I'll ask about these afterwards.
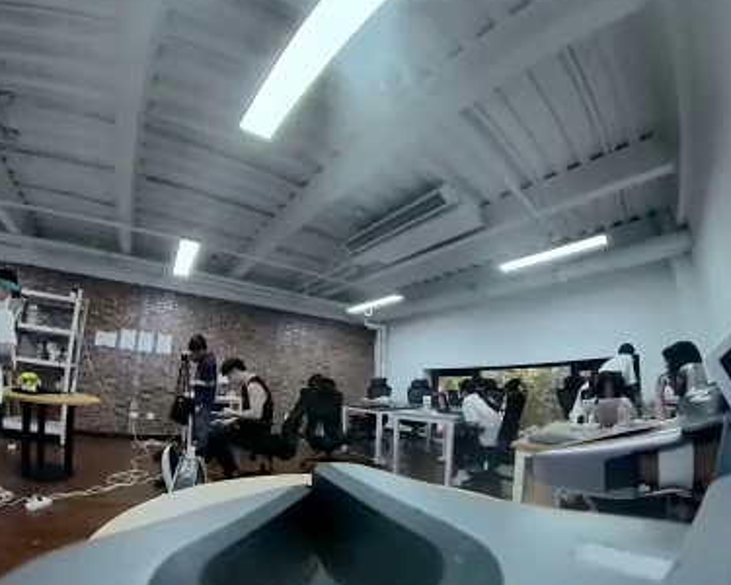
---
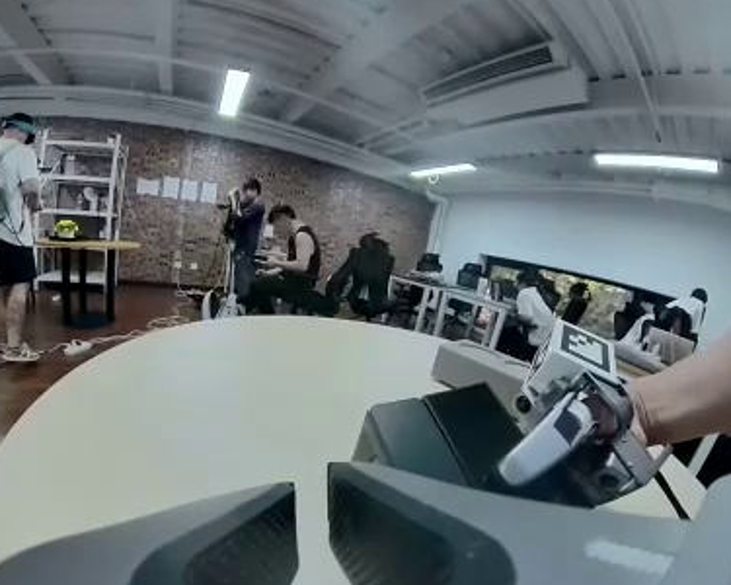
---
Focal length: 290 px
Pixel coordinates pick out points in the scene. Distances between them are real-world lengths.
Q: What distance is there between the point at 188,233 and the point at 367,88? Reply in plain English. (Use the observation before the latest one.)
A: It comes to 3.03 metres.
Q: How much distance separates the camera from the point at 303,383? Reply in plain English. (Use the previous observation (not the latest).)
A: 5.22 metres.
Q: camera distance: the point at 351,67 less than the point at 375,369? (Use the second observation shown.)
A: no
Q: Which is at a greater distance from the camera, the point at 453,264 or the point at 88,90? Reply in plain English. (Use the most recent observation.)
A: That would be the point at 453,264.
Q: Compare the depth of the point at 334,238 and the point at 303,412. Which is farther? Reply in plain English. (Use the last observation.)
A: I think the point at 334,238.
